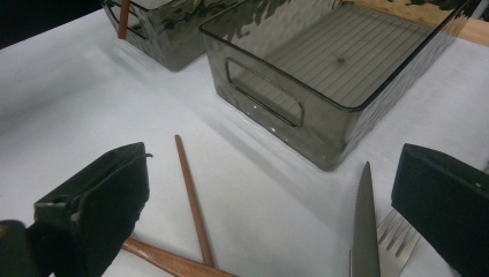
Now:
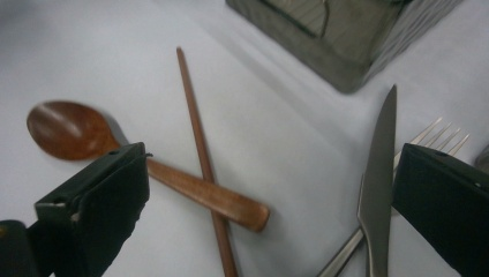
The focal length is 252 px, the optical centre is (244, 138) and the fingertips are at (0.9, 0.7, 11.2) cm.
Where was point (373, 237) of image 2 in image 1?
out of view
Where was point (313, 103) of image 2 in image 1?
[299, 180]
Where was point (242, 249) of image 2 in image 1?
out of view
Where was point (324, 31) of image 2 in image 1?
[302, 122]
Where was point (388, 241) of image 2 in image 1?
out of view
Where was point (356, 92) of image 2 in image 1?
[336, 169]
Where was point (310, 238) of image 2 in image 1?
out of view
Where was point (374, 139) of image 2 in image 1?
[356, 211]
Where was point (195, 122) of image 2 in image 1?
[194, 206]
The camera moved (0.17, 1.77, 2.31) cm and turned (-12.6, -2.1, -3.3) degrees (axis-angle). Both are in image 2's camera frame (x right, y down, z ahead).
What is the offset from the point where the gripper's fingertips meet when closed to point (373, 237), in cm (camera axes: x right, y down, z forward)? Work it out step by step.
Same point in image 1: out of view, so can't triangulate
Depth ≈ 13.3 cm
Right of the camera = (x - centre x) × depth / focal length = (373 - 244) × 13.3 / 252 = 6.8 cm
Down from the camera = (y - centre y) × depth / focal length = (237 - 138) × 13.3 / 252 = 5.2 cm
Offset = (right, down, depth) - fingertips = (6.8, 5.2, 13.3) - (0.9, 0.7, 11.2) = (5.9, 4.5, 2.1) cm
Between the fingers? no
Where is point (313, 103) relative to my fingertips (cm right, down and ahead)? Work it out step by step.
Same point in image 1: (299, 180)
Lens distortion: small
Corrected for the turn = (299, 180) rotated by (12.6, 2.1, 3.3) degrees = (307, 128)
Shift in y = 128 - 103 = 25 px
Pixels from centre = 128 - 138 = -10 px
Depth = (focal length × move down - pixels from centre × move ahead) / shift = (252 × 1.77 - (-10) × 2.31) / 25 = (446.04 - (-23.1)) / 25 = 469.14 / 25 = 18.8 cm
Right of the camera = (x - centre x) × depth / focal length = (313 - 244) × 18.8 / 252 = 5.1 cm
Down from the camera = (y - centre y) × depth / focal length = (103 - 138) × 18.8 / 252 = -2.6 cm
Offset = (right, down, depth) - fingertips = (5.1, -2.6, 18.8) - (0.9, 0.7, 11.2) = (4.2, -3.3, 7.6) cm
Between the fingers? no
